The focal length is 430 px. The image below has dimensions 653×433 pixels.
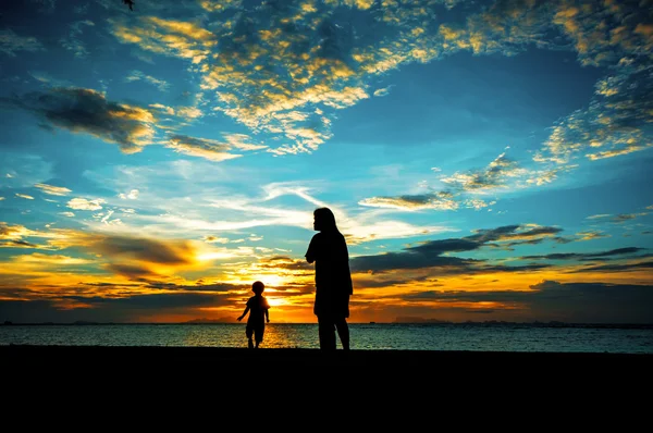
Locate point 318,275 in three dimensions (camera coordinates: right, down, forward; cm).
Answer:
(-13, 97, 697)

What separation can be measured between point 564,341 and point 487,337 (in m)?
18.1

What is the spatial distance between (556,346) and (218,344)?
37680mm

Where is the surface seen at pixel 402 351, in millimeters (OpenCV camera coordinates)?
(1910, 3422, 10750)

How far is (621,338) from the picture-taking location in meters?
68.5

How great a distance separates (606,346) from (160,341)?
54593 millimetres

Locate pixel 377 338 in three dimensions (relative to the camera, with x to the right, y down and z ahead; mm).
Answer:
(8099, 19594, 68125)

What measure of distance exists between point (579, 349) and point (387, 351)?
1467 inches

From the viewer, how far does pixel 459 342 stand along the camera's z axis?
5853 cm

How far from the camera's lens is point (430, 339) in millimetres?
65438

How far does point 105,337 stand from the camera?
222 feet

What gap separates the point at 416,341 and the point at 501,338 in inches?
716

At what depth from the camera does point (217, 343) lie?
52.8 meters

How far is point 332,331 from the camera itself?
6.74m

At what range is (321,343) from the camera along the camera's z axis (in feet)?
22.1

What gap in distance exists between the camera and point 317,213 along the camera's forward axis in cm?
705

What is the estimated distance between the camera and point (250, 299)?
13.9 m
